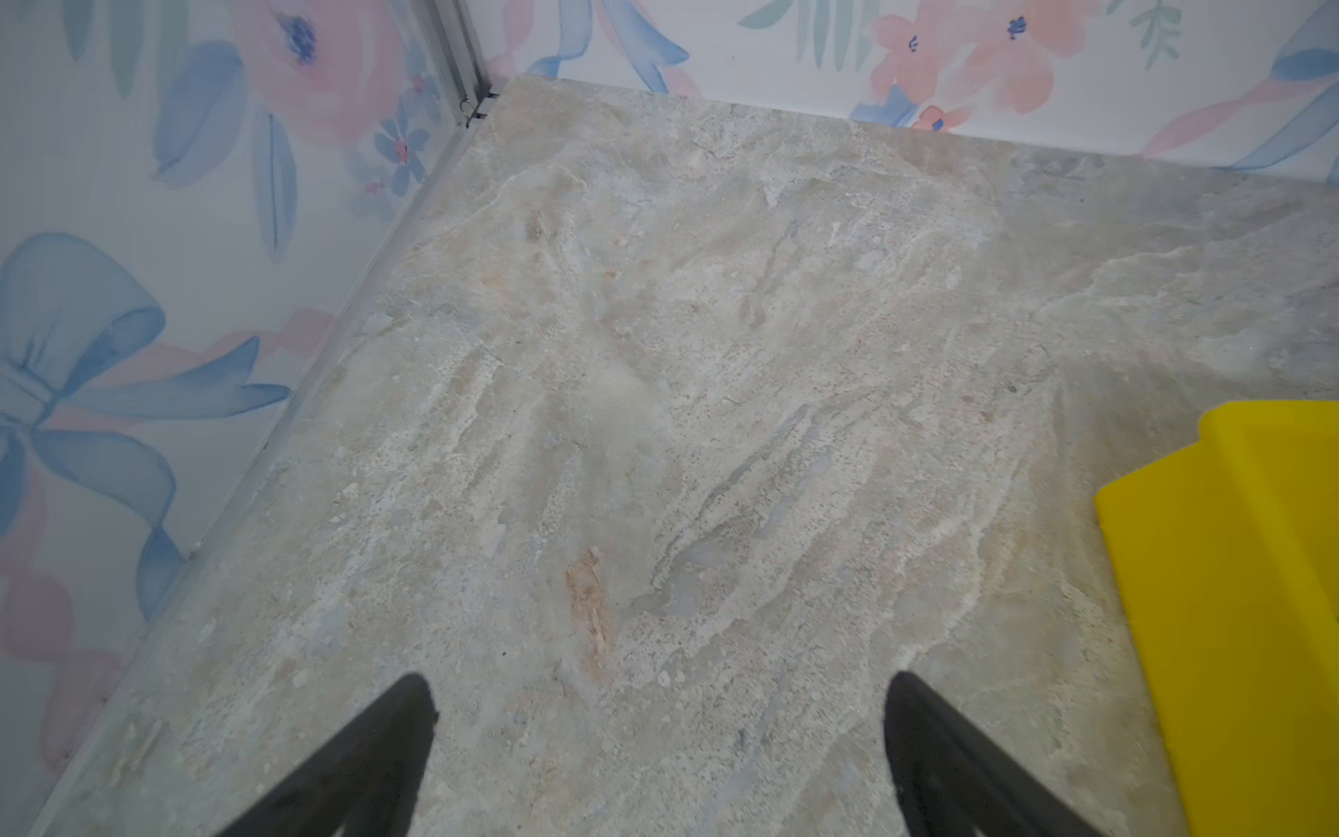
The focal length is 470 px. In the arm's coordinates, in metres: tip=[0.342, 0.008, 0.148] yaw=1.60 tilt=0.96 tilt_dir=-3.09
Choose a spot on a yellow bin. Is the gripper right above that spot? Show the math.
Yellow bin: at (1197, 570)
Spot straight below the gripper: (665, 699)
Gap right in the image ≈ 0.222 m
Gap up in the image ≈ 0.042 m
Image right, in the arm's axes = (cos(yaw), sin(yaw)) = (cos(1.60), sin(1.60)) = (-0.029, 1.000)
Image up, in the arm's axes = (-sin(yaw), cos(yaw)) = (-1.000, -0.029)
Move = gap right × image right + gap up × image up = 0.222 × (-0.029, 1.000) + 0.042 × (-1.000, -0.029) = (-0.048, 0.221) m
New position = tip + move = (0.342, 0.008) + (-0.048, 0.221) = (0.294, 0.229) m
Length of the move = √((-0.048)² + 0.221²) = 0.226 m
Lined up (within 0.02 m)? 0.226 ≥ 0.02, so no
